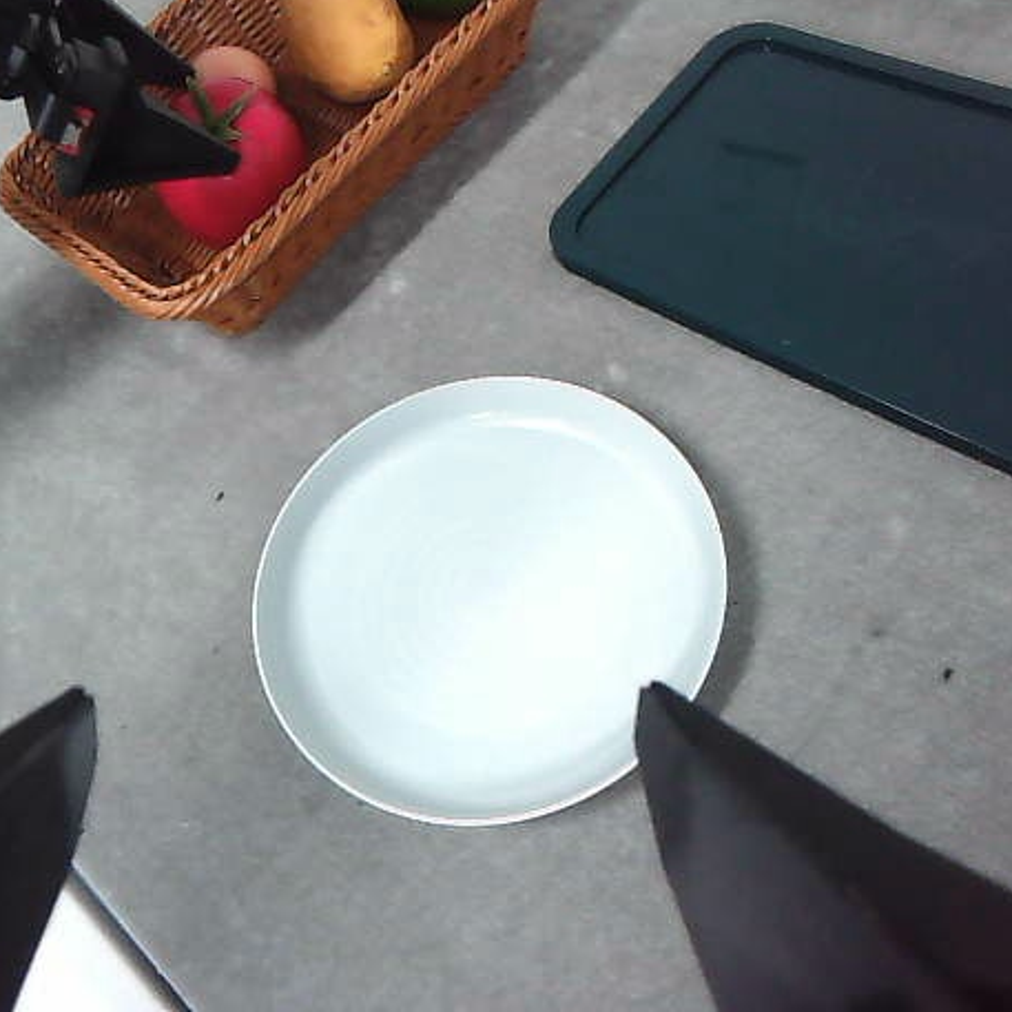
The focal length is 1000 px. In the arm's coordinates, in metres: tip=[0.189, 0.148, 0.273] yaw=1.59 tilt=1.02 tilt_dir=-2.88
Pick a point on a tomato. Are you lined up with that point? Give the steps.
Tomato: at (218, 209)
Where the gripper would land if it went straight down: (639, 994)
Error right in the image ≈ -0.141 m
Error up in the image ≈ 0.337 m
Image right, in the arm's axes = (cos(yaw), sin(yaw)) = (cos(1.59), sin(1.59)) = (-0.019, 1.000)
Image up, in the arm's axes = (-sin(yaw), cos(yaw)) = (-1.000, -0.019)
Move = error right × image right + error up × image up = -0.141 × (-0.019, 1.000) + 0.337 × (-1.000, -0.019) = (-0.334, -0.147) m
New position = tip + move = (0.189, 0.148) + (-0.334, -0.147) = (-0.145, 0.001) m
Length of the move = √((-0.334)² + (-0.147)²) = 0.365 m
Lined up (within 0.02 m)? 0.365 ≥ 0.02, so no
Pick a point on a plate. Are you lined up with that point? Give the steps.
Plate: at (497, 559)
Where the gripper would land if it went straight down: (639, 994)
Error right in the image ≈ -0.031 m
Error up in the image ≈ 0.156 m
Image right, in the arm's axes = (cos(yaw), sin(yaw)) = (cos(1.59), sin(1.59)) = (-0.019, 1.000)
Image up, in the arm's axes = (-sin(yaw), cos(yaw)) = (-1.000, -0.019)
Move = error right × image right + error up × image up = -0.031 × (-0.019, 1.000) + 0.156 × (-1.000, -0.019) = (-0.155, -0.034) m
New position = tip + move = (0.189, 0.148) + (-0.155, -0.034) = (0.034, 0.114) m
Length of the move = √((-0.155)² + (-0.034)²) = 0.159 m
Lined up (within 0.02 m)? 0.159 ≥ 0.02, so no
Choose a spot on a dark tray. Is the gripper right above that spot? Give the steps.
Dark tray: at (831, 204)
Where the gripper would land if it went straight down: (639, 994)
Error right in the image ≈ 0.127 m
Error up in the image ≈ 0.297 m
Image right, in the arm's axes = (cos(yaw), sin(yaw)) = (cos(1.59), sin(1.59)) = (-0.019, 1.000)
Image up, in the arm's axes = (-sin(yaw), cos(yaw)) = (-1.000, -0.019)
Move = error right × image right + error up × image up = 0.127 × (-0.019, 1.000) + 0.297 × (-1.000, -0.019) = (-0.299, 0.121) m
New position = tip + move = (0.189, 0.148) + (-0.299, 0.121) = (-0.110, 0.269) m
Length of the move = √((-0.299)² + 0.121²) = 0.323 m
Lined up (within 0.02 m)? 0.323 ≥ 0.02, so no
